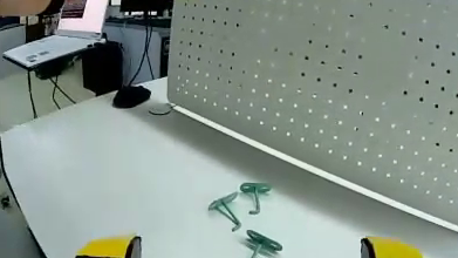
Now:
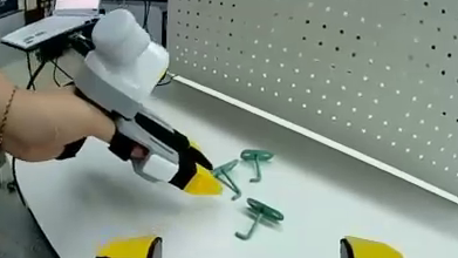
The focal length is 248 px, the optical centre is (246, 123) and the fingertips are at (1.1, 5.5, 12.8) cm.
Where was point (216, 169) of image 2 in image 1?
[216, 201]
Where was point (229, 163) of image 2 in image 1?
[229, 195]
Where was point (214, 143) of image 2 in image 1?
[215, 176]
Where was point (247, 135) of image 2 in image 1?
[247, 169]
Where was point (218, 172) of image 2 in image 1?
[218, 204]
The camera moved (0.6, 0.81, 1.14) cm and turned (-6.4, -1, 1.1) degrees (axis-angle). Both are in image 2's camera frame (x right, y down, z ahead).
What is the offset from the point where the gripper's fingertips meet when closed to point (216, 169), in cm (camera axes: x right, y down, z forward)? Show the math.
In image 1: (216, 201)
Lens distortion: small
Corrected for the turn = (216, 201) rotated by (6.4, 1, -1.1) degrees = (222, 172)
Shift in x = 222 - 216 = 6 px, too small to triangulate
Estimated depth ≈ 30.3 cm
Right of the camera = (x - centre x) * depth / focal length = (216 - 246) * 30.3 / 248 = -3.7 cm
Down from the camera = (y - centre y) * depth / focal length = (169 - 123) * 30.3 / 248 = 5.6 cm
Offset = (right, down, depth) - fingertips = (-3.7, 5.6, 30.3) - (1.1, 5.5, 12.8) = (-4.8, 0.1, 17.5) cm
Would closing now pinch that exact spot? no
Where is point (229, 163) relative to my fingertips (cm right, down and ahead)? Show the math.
In image 1: (229, 195)
Lens distortion: small
Corrected for the turn = (229, 195) rotated by (6.4, 1, -1.1) degrees = (235, 166)
Shift in x = 235 - 229 = 6 px, too small to triangulate
Estimated depth ≈ 31.0 cm
Right of the camera = (x - centre x) * depth / focal length = (229 - 246) * 31.0 / 248 = -2.1 cm
Down from the camera = (y - centre y) * depth / focal length = (163 - 123) * 31.0 / 248 = 5.0 cm
Offset = (right, down, depth) - fingertips = (-2.1, 5.0, 31.0) - (1.1, 5.5, 12.8) = (-3.2, -0.5, 18.2) cm
Would closing now pinch that exact spot? no
